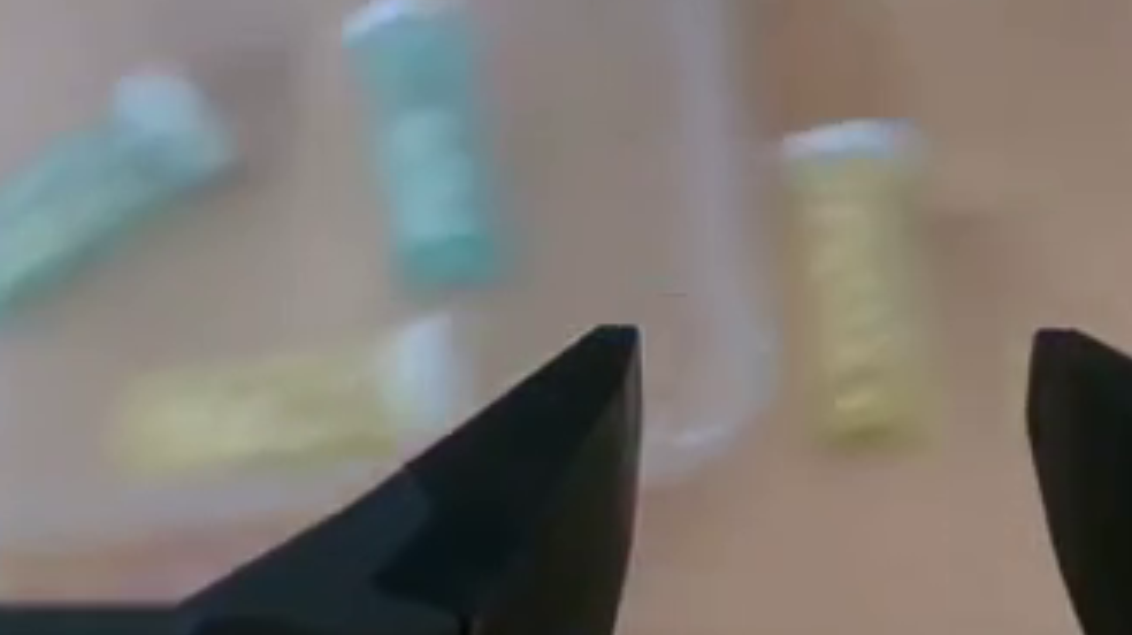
**Question:** Moving a pointer rightward across the image, is the pale yellow bottle at x=857, y=281 reached after the green bottle at x=60, y=194?
**Answer:** yes

**Question:** If the robot exchanged the positions of the pale yellow bottle at x=857, y=281 and the teal bottle at x=422, y=139, would the teal bottle at x=422, y=139 appear on the right or left of the pale yellow bottle at x=857, y=281?
**Answer:** right

**Question:** If this photo were flipped left to right, would the teal bottle at x=422, y=139 appear to the right or left of the green bottle at x=60, y=194?
**Answer:** left

**Question:** Tearing strips off a print of this image starting at its bottom, which of the pale yellow bottle at x=857, y=281 or the teal bottle at x=422, y=139 is torn away first?
**Answer:** the pale yellow bottle

